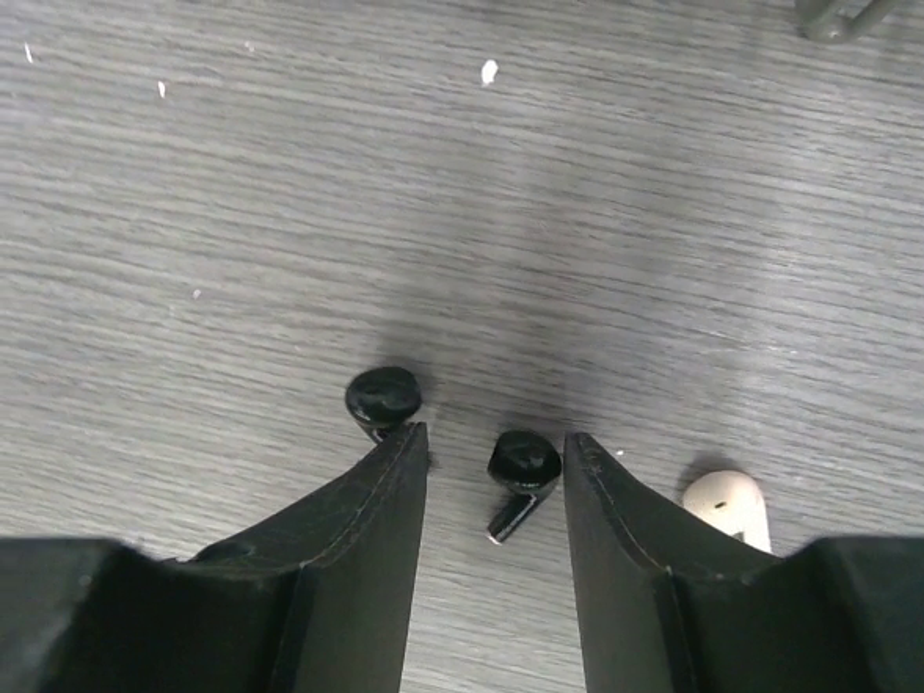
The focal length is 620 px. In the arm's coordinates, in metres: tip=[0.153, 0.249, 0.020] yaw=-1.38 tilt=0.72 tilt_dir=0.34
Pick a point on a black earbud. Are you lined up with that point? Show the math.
Black earbud: pixel (524, 466)
Going straight down, the gripper lands at: (493, 448)
Offset right in the image ≈ 0.007 m
Offset up in the image ≈ -0.003 m
Image right, in the arm's axes = (cos(yaw), sin(yaw)) = (cos(-1.38), sin(-1.38)) = (0.190, -0.982)
Image up, in the arm's axes = (-sin(yaw), cos(yaw)) = (0.982, 0.190)
Move = offset right * image right + offset up * image up = 0.007 * (0.190, -0.982) + (-0.003) * (0.982, 0.190) = (-0.002, -0.007) m
Target = tip + move = (0.153, 0.249) + (-0.002, -0.007) = (0.151, 0.242) m
Length of the move = sqrt((-0.002)^2 + (-0.007)^2) = 0.007 m
Lined up (within 0.02 m)? 0.007 < 0.02, so yes
